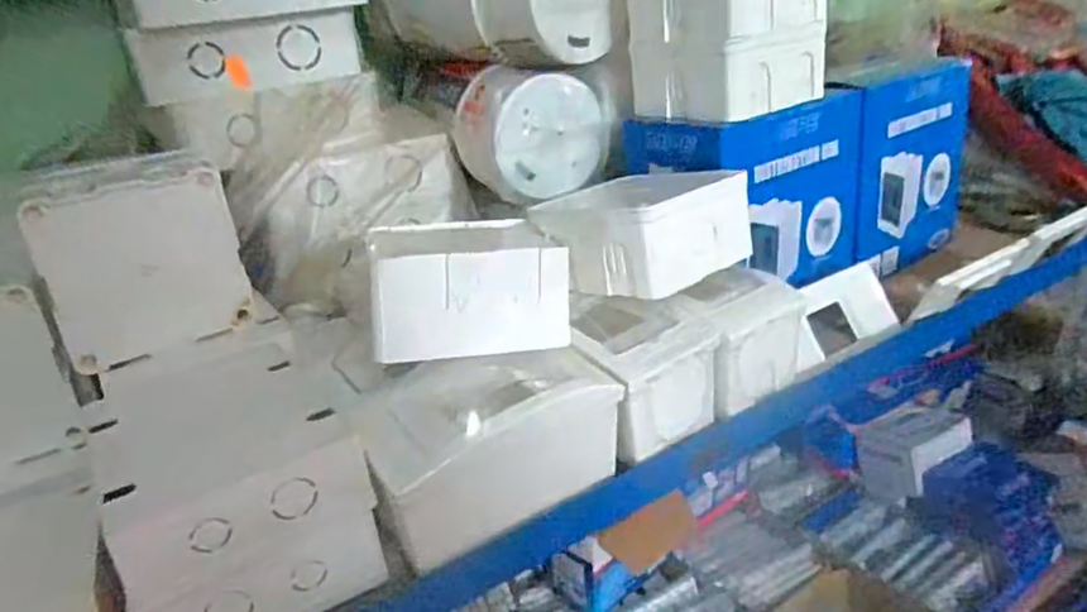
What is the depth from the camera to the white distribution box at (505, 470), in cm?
38.2
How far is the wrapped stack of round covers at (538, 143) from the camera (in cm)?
58.0
